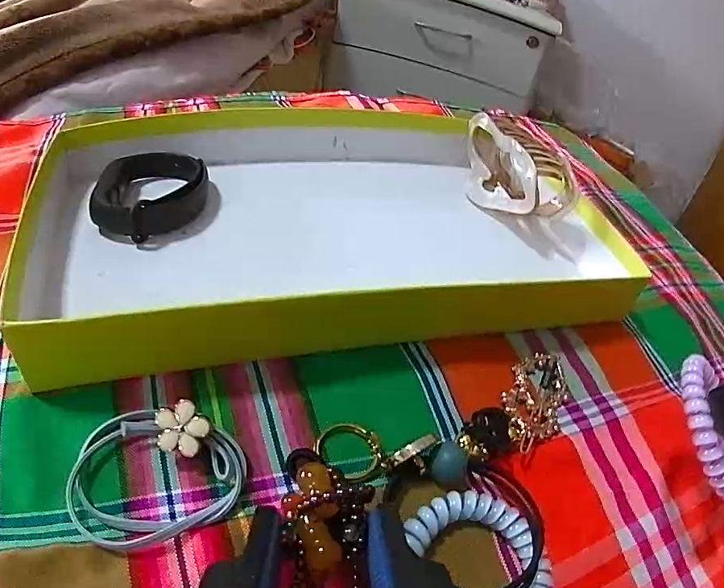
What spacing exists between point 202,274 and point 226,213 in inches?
1.80

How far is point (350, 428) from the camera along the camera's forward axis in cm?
15.9

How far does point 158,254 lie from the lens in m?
0.199

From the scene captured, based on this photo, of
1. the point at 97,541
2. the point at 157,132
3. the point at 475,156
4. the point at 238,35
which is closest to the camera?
the point at 97,541

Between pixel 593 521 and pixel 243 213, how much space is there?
200mm

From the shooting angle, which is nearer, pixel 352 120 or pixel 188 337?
pixel 188 337

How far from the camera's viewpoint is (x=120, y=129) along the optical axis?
0.756 feet

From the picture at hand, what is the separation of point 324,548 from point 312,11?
0.926 metres

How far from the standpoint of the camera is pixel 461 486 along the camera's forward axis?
146 mm

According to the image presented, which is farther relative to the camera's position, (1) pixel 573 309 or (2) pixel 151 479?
(1) pixel 573 309

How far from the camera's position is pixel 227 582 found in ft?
0.252

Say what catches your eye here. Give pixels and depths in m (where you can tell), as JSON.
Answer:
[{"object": "cream flower", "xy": [183, 429], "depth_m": 0.132}, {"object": "gold ring charm", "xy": [351, 443]}, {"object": "black band", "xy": [154, 197]}, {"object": "amber bead bracelet", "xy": [319, 523]}, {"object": "pale blue spiral hair tie", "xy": [480, 515]}, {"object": "lime-green box", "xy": [323, 322], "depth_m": 0.164}]

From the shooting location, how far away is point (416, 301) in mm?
172

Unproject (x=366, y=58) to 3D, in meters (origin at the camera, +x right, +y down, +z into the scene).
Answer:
(0.016, -0.446, 0.859)

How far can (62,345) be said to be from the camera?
131mm

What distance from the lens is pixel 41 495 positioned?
0.380 feet

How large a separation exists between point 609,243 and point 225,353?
0.672 ft

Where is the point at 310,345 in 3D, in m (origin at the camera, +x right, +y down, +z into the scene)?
(-0.018, 0.018, 0.172)
